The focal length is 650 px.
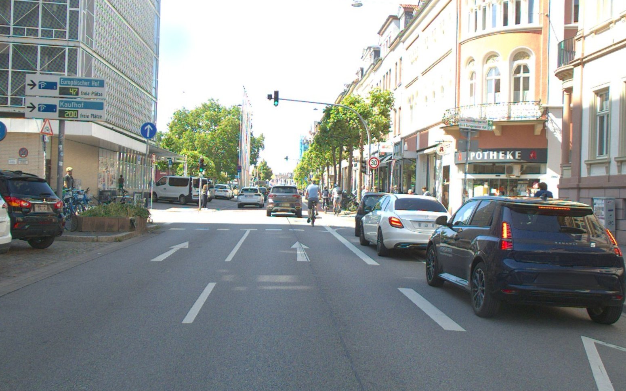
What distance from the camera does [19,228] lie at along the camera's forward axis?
12899mm

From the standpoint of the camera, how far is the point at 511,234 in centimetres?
811

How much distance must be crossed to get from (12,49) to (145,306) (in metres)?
37.2

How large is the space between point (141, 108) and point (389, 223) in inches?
1888

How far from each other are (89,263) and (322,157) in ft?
213

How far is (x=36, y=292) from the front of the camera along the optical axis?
366 inches

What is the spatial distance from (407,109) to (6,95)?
30082 millimetres

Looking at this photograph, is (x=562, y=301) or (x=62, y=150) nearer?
(x=562, y=301)

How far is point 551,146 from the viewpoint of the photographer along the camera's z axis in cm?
3431

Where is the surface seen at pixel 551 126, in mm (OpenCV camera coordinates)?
(12431, -3443, 34278)

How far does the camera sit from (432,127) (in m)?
44.3

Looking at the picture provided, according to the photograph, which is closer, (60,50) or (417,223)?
(417,223)

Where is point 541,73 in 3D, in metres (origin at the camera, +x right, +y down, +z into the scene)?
(12.00, -6.11, 34.51)

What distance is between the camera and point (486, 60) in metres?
36.3

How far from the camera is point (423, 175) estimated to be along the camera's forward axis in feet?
156

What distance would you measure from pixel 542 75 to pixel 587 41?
12405 mm

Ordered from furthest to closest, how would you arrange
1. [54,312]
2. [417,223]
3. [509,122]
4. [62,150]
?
[62,150] > [509,122] > [417,223] > [54,312]

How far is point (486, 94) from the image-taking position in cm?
3640

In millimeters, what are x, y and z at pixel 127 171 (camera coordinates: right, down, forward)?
(-16802, -2057, 58533)

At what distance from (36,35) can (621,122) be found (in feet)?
113

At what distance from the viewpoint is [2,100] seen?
40.0m

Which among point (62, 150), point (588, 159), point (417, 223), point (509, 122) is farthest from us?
point (62, 150)

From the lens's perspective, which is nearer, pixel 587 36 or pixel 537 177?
pixel 587 36
